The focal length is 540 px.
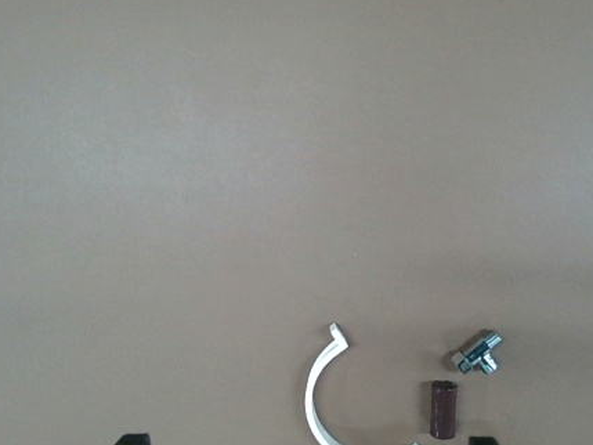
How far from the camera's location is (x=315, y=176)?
0.60 m

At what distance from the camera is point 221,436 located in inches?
24.51

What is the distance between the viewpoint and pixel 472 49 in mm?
587

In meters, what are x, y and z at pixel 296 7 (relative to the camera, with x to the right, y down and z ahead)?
(0.001, -0.232, 0.601)

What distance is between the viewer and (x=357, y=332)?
23.87 inches

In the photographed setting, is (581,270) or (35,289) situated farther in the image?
(35,289)

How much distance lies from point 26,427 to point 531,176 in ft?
2.15

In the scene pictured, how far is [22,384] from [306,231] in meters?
0.38

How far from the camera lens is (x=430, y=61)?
591 mm

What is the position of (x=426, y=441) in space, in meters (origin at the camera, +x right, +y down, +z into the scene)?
(0.153, 0.258, 0.603)

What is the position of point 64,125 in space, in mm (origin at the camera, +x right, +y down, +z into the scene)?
(-256, -107, 626)

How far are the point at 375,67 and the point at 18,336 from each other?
0.51 metres

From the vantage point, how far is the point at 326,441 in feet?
1.95

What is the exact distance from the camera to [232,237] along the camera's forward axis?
61.5cm

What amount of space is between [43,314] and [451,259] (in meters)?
0.47

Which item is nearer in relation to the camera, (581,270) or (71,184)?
(581,270)

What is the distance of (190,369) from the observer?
623 millimetres

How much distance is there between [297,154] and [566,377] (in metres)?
0.40

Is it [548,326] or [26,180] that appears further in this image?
[26,180]

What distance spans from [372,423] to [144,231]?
344 millimetres

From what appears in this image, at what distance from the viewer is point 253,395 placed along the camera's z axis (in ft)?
2.03
